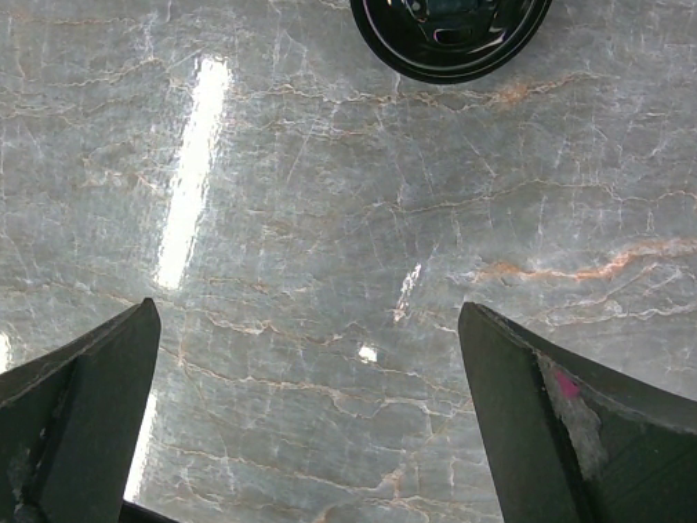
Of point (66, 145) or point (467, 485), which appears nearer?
point (66, 145)

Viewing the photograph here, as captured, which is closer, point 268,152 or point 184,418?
point 268,152

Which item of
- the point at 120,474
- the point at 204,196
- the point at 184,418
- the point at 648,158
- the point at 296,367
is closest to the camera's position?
the point at 120,474

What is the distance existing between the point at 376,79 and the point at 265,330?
0.172 m

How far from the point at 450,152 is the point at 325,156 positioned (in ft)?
0.235

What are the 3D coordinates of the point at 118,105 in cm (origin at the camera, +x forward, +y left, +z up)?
(31.9, 14.2, 9.6)

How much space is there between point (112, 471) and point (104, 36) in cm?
28.1

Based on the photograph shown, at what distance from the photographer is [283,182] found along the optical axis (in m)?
0.322

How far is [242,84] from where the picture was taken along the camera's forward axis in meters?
0.307

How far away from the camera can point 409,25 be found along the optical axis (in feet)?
0.852

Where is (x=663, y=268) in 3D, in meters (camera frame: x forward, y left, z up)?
(0.312, -0.176, -0.004)

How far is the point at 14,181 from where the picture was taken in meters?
0.343

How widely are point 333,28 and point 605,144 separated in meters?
0.160

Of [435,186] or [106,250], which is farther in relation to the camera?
[106,250]

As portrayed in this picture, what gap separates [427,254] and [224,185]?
0.130 m

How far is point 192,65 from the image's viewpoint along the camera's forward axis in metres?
0.307

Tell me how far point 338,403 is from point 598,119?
9.13 inches

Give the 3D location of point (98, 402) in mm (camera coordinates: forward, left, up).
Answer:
(107, 50, -28)

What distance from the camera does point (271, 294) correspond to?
1.135 feet

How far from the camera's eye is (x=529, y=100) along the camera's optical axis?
29.2 cm

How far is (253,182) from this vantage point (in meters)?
0.324

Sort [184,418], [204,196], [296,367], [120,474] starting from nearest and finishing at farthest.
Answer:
[120,474], [204,196], [296,367], [184,418]

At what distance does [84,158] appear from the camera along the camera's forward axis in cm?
33.2
